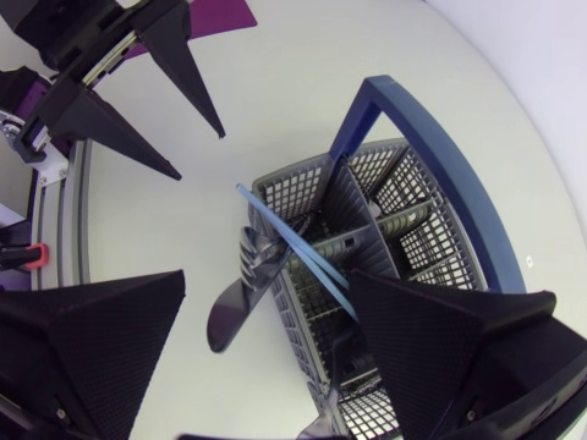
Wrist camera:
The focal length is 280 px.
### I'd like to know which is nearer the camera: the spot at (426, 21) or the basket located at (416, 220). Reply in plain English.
Weighing the spot at (426, 21) against the basket located at (416, 220) for camera distance, the nearer is the basket located at (416, 220).

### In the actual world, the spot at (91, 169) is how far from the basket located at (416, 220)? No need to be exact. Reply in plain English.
In the real scene, the spot at (91, 169) and the basket located at (416, 220) are separated by 42 cm, point to point.

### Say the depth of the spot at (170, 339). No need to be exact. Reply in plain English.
The depth at the spot at (170, 339) is 26 cm.

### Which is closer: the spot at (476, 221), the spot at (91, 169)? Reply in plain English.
Comparing how far the spot at (476, 221) and the spot at (91, 169) are from the camera, the nearer is the spot at (476, 221).

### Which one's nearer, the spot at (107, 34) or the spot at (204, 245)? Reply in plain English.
Of the spot at (204, 245) and the spot at (107, 34), the one nearer the lens is the spot at (107, 34).

